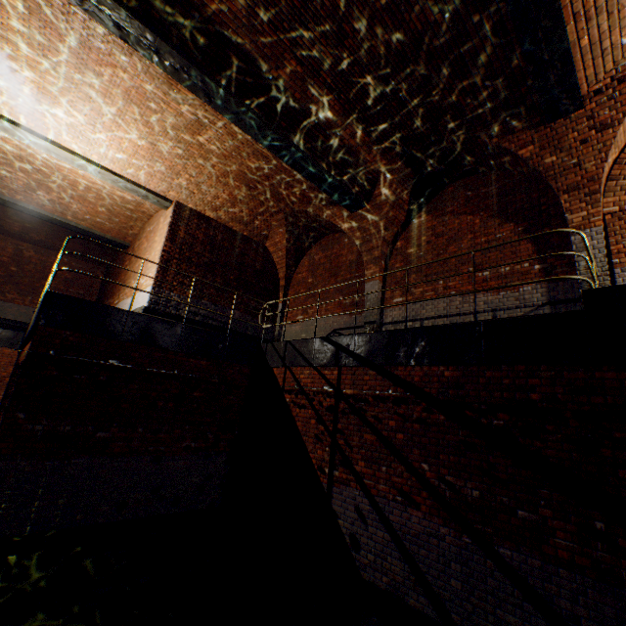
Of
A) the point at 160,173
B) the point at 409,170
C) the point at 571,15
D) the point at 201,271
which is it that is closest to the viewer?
the point at 571,15

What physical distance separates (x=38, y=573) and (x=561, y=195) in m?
11.7

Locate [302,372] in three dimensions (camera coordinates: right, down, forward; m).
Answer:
(-0.25, 1.46, 7.70)

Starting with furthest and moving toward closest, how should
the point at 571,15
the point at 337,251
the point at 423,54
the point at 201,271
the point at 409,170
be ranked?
1. the point at 337,251
2. the point at 201,271
3. the point at 409,170
4. the point at 423,54
5. the point at 571,15

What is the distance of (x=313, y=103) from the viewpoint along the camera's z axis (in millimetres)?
6754

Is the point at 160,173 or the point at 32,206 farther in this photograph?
the point at 32,206

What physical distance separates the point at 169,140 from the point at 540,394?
9877 millimetres

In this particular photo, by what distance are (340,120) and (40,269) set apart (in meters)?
16.6

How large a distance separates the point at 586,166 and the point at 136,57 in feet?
29.7

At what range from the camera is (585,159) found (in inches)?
241

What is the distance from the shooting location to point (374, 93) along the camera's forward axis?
6523mm

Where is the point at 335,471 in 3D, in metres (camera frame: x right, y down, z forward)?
(0.44, 3.16, 6.23)

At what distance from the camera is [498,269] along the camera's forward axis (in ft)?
23.7

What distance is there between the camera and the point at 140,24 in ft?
17.5

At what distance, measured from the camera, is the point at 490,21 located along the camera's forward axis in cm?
491

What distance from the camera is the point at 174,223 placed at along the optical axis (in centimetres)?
1029

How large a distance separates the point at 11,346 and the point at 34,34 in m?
11.7

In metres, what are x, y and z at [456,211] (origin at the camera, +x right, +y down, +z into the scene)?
(3.85, -2.72, 8.41)

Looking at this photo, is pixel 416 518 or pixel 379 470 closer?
pixel 416 518

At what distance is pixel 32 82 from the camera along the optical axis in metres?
7.11

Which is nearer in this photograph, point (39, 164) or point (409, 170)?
point (409, 170)

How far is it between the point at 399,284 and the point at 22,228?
1694 cm

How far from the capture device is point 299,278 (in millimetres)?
12688
